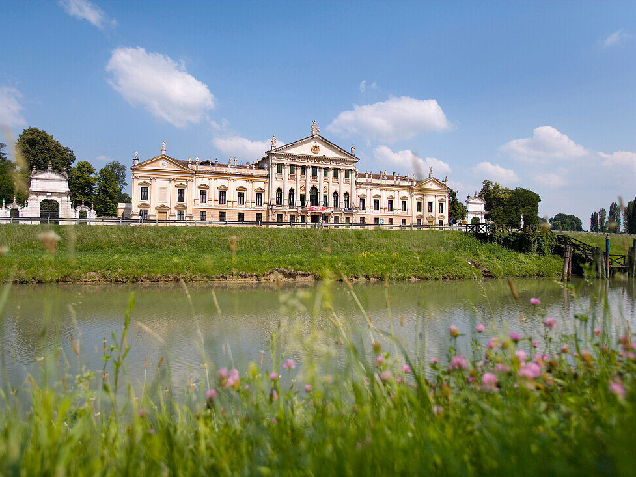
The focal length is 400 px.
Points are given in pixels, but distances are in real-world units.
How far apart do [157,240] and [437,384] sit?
21945 mm

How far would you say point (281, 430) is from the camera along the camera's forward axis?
75.9 inches

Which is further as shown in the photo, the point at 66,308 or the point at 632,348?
the point at 66,308

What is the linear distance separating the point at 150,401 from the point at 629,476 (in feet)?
8.59

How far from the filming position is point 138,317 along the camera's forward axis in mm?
9050

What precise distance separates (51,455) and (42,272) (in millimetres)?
16609

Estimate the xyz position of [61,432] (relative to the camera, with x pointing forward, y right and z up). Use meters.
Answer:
(2.21, -1.43, -1.08)

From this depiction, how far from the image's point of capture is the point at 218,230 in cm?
2653

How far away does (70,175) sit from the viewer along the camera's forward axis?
51.3 metres

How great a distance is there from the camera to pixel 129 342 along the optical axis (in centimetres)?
655

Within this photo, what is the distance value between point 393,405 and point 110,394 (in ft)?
5.14

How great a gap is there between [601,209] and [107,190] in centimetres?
5635

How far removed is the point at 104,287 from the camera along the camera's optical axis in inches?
573

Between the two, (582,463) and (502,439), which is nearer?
(582,463)

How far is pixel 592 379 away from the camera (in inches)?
92.0

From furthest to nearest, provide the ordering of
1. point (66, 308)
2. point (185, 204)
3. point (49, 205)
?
point (185, 204), point (49, 205), point (66, 308)

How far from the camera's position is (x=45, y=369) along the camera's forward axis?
210 cm

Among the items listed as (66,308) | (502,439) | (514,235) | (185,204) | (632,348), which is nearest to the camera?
(502,439)

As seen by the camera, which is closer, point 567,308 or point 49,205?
point 567,308

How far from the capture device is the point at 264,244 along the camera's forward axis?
23.1 meters

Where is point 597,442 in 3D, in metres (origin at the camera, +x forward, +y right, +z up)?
(1.55, 1.05, -0.77)

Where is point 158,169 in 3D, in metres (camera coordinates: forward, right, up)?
(43.85, -17.50, 7.56)

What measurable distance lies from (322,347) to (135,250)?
20.2 meters
